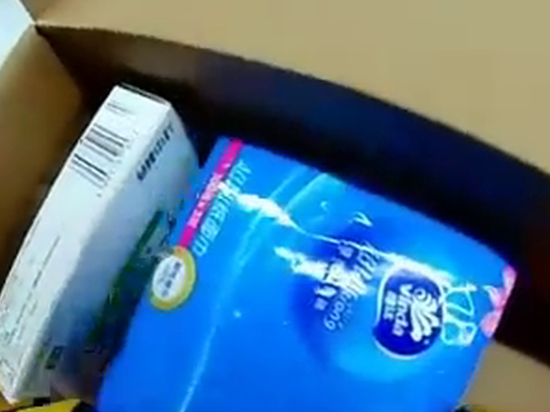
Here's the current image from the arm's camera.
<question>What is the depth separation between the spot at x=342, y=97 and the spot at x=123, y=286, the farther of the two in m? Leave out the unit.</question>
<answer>0.046</answer>
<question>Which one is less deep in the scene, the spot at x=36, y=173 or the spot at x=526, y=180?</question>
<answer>spot at x=526, y=180</answer>
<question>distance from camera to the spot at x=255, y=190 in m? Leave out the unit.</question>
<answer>0.111</answer>
